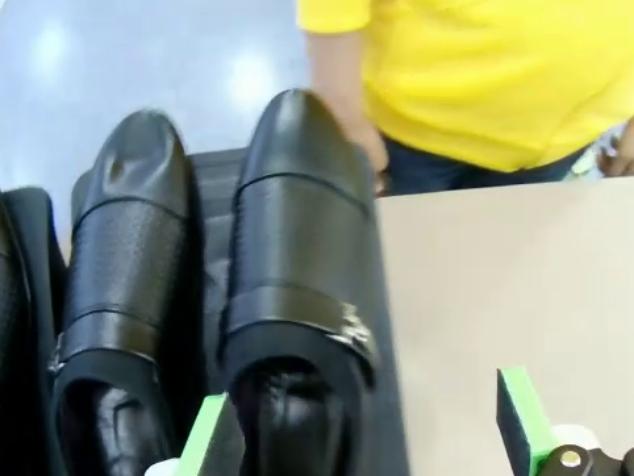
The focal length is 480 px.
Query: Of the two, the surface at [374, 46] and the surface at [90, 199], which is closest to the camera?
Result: The surface at [90, 199].
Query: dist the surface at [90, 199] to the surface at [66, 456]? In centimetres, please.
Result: 15.0 centimetres.
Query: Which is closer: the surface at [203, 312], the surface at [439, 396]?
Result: The surface at [203, 312].
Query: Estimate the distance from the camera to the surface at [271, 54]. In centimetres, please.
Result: 158.9 centimetres.
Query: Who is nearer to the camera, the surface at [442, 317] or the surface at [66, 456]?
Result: The surface at [66, 456].
